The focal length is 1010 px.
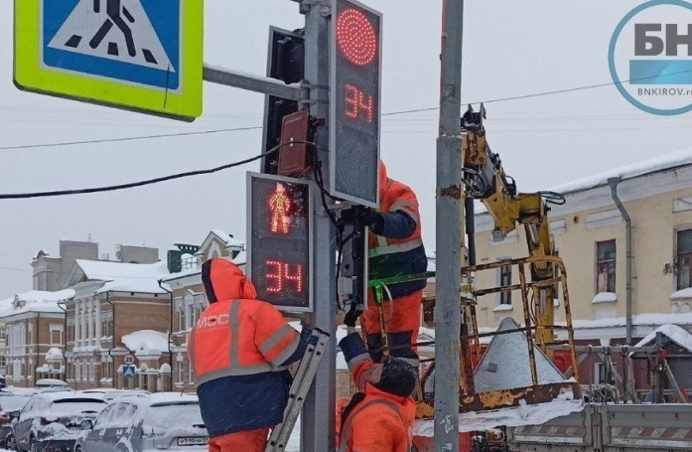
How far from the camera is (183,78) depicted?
5.53 metres

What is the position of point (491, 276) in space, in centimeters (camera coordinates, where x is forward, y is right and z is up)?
(3025, 438, -152)

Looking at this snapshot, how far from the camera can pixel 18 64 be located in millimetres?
4939

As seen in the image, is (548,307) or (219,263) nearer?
(219,263)

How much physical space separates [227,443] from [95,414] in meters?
15.7

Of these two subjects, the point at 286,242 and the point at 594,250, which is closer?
the point at 286,242

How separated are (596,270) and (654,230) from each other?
7.85 ft

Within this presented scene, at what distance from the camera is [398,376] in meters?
5.59

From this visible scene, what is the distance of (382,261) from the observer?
22.5 ft

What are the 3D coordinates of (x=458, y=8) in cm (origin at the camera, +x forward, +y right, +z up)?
(544, 60, 117)

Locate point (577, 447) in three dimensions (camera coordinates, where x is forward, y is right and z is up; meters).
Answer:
(11.82, 2.72, -2.60)

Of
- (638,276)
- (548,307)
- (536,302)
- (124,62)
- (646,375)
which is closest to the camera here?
(124,62)

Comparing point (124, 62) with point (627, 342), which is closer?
point (124, 62)

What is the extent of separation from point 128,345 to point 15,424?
39894 mm

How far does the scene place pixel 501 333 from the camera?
711cm

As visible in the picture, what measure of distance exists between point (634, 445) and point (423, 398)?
15.0ft

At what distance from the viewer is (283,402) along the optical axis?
559 centimetres

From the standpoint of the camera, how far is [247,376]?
5488 mm

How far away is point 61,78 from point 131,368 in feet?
123

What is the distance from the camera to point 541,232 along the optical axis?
9807mm

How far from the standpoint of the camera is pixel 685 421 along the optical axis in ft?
34.8

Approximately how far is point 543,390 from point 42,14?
3991mm

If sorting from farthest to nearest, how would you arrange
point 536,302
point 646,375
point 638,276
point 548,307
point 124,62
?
point 638,276
point 646,375
point 548,307
point 536,302
point 124,62
